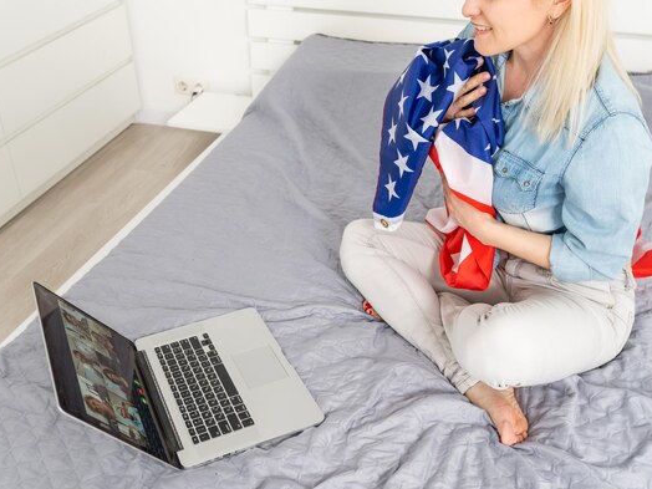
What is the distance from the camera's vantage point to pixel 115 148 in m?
2.88

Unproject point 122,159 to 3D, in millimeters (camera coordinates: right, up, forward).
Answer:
(-841, 350, 2790)

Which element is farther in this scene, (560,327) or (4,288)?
(4,288)

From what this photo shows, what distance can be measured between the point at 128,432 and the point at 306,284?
57 cm

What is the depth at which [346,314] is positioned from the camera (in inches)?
54.8

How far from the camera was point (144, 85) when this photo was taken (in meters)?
2.98

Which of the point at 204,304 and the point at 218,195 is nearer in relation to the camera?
the point at 204,304

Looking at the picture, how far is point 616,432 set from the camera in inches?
44.1

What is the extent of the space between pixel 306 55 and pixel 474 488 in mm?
1599

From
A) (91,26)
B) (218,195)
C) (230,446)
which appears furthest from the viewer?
(91,26)

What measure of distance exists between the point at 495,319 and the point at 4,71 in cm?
185

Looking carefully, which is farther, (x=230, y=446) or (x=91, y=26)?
(x=91, y=26)

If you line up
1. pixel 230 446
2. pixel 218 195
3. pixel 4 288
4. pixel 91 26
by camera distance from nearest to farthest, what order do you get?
pixel 230 446, pixel 218 195, pixel 4 288, pixel 91 26

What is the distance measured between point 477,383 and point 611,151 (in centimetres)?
45

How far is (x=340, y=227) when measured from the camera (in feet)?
5.40

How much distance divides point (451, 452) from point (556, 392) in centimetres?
27

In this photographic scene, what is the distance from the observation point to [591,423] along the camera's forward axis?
1.14 metres

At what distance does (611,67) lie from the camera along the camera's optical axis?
1116 mm

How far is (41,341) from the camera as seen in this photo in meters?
1.26

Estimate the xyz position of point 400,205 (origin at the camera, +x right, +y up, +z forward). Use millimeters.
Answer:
(149, 78, 1368)

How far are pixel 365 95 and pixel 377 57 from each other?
0.23m

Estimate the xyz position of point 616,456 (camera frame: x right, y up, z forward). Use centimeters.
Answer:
(46, -34, 108)

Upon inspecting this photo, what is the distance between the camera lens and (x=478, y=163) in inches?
48.1
